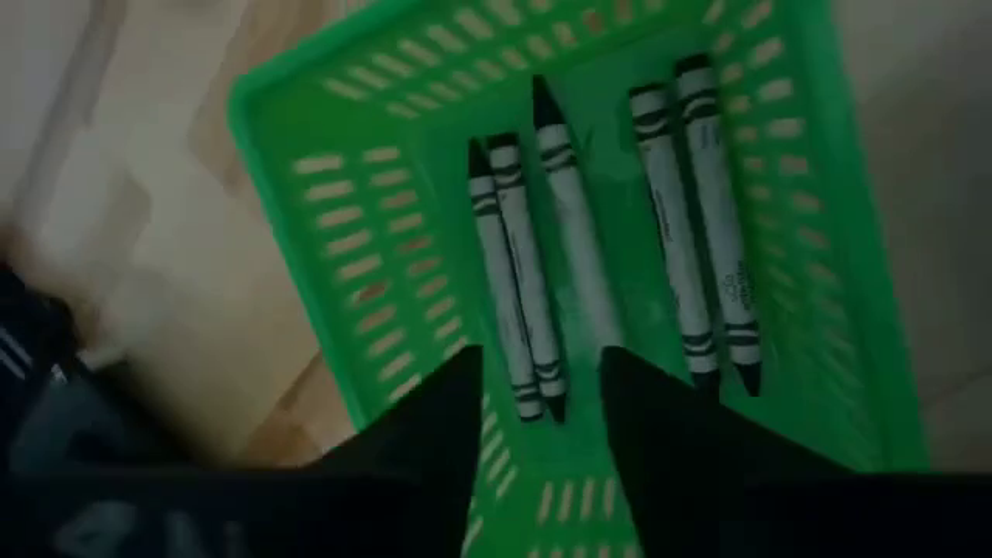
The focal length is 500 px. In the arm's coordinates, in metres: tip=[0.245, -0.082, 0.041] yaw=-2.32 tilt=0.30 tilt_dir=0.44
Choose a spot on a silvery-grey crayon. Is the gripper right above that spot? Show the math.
Silvery-grey crayon: at (501, 278)
Where the gripper would land: (575, 311)
Gap right in the picture ≈ -0.022 m
Gap up in the picture ≈ 0.011 m
Picture right, in the arm's axes = (cos(yaw), sin(yaw)) = (cos(-2.32), sin(-2.32)) = (-0.681, -0.732)
Picture up, in the arm's axes = (-sin(yaw), cos(yaw)) = (0.732, -0.681)
Move = gap right * picture right + gap up * picture up = -0.022 * (-0.681, -0.732) + 0.011 * (0.732, -0.681) = (0.023, 0.009) m
New position = tip + move = (0.245, -0.082) + (0.023, 0.009) = (0.268, -0.073) m
Length of the move = sqrt(0.023^2 + 0.009^2) = 0.025 m
Lined up (within 0.02 m)? 0.025 >= 0.02, so no
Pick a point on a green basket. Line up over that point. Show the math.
Green basket: at (360, 113)
Where the gripper would land: (575, 311)
Gap right in the picture ≈ -0.055 m
Gap up in the picture ≈ 0.057 m
Picture right, in the arm's axes = (cos(yaw), sin(yaw)) = (cos(-2.32), sin(-2.32)) = (-0.681, -0.732)
Picture up, in the arm's axes = (-sin(yaw), cos(yaw)) = (0.732, -0.681)
Move = gap right * picture right + gap up * picture up = -0.055 * (-0.681, -0.732) + 0.057 * (0.732, -0.681) = (0.079, 0.001) m
New position = tip + move = (0.245, -0.082) + (0.079, 0.001) = (0.324, -0.081) m
Length of the move = sqrt(0.079^2 + 0.001^2) = 0.079 m
Lined up already (within 0.02 m)? 0.079 >= 0.02, so no
